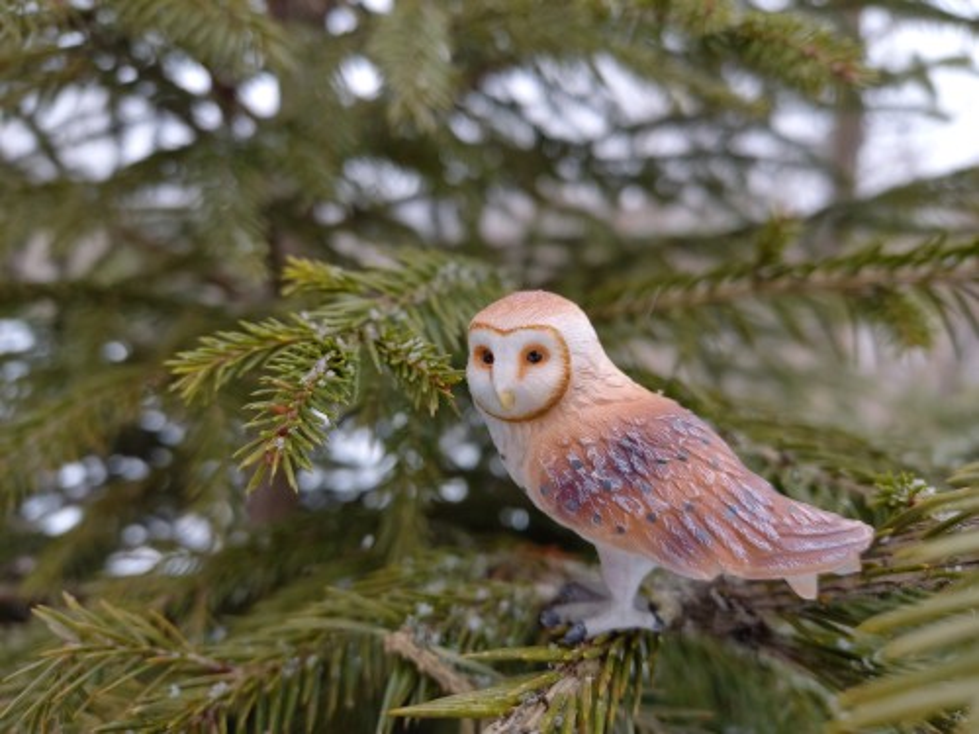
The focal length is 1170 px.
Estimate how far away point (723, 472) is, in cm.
17.1
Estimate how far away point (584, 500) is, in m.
0.171
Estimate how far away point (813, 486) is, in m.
0.211
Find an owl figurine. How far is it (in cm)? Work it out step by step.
Pixel: (635, 468)
Opposite edges: (470, 343), (811, 597)
Span in the image = √((811 - 470)² + (597 - 343)²) = 425 px
True span ≈ 6.3 cm
Distance = focal length × true span / span in the image = 1170 × 6.3 / 425 = 17.3 cm
